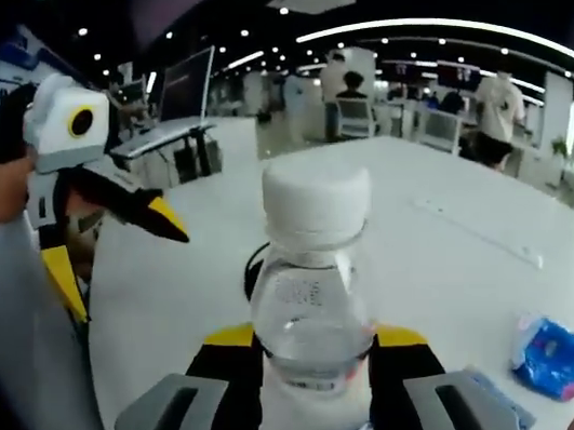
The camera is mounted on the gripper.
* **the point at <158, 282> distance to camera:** 263 mm.
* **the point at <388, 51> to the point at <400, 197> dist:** 5227 mm.
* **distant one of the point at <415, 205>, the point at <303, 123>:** The point at <303, 123>.
